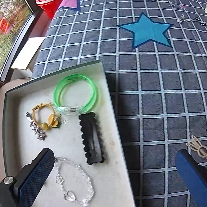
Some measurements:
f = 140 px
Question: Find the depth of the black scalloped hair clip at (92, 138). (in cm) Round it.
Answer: 22 cm

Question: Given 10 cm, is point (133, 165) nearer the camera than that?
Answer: No

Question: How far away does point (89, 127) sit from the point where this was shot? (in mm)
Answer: 225 mm

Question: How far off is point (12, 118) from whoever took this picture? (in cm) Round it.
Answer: 26 cm

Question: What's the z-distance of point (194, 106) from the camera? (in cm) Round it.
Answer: 22 cm

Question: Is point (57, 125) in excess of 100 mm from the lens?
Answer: Yes

